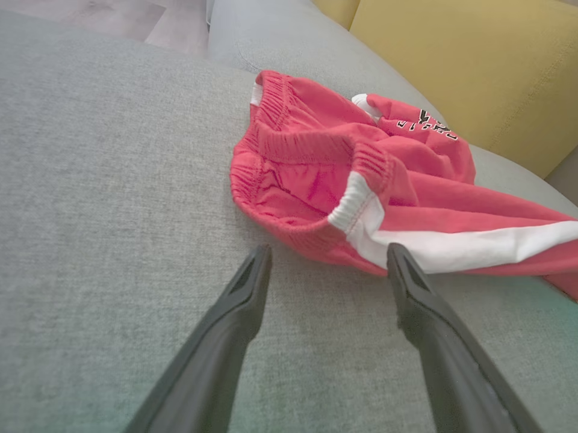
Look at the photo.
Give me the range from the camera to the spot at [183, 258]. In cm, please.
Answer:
approx. 13.6 cm
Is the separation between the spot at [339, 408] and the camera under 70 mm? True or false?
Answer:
false
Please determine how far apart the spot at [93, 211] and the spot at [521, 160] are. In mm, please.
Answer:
approx. 873 mm
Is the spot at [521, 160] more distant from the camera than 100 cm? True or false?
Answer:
false
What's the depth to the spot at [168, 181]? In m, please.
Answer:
approx. 0.165 m
